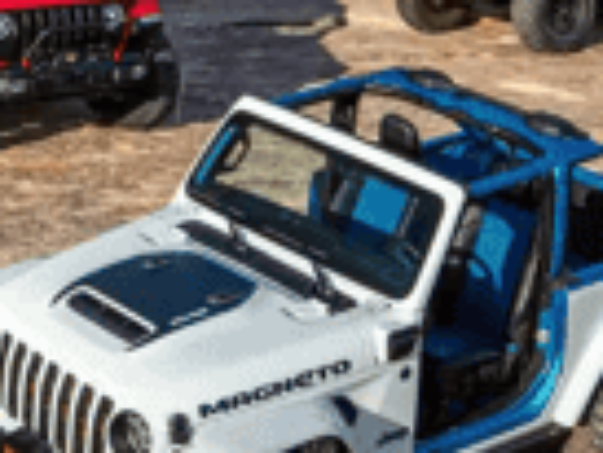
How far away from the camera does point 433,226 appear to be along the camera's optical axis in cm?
693

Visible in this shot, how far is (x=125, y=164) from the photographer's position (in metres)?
13.0

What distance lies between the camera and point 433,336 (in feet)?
24.5

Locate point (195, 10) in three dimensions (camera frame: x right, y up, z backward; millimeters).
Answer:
(-1064, 2167, -18623)

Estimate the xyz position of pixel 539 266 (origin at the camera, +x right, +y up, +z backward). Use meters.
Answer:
(0.91, -0.15, -7.33)

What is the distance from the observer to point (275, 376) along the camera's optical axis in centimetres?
630

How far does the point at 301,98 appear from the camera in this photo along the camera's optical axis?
26.2 feet

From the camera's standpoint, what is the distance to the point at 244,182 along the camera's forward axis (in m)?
7.56

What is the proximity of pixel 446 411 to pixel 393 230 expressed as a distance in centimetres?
73

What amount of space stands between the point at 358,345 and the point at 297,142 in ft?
3.92

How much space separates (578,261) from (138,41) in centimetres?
582

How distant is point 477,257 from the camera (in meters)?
7.85

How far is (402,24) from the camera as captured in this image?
1832 cm

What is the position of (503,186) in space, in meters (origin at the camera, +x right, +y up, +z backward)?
(0.76, 0.15, -7.23)

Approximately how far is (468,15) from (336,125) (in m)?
10.2

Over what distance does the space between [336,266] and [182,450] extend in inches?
48.0

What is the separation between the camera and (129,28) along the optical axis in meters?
13.3

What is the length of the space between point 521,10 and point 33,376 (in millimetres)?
10786
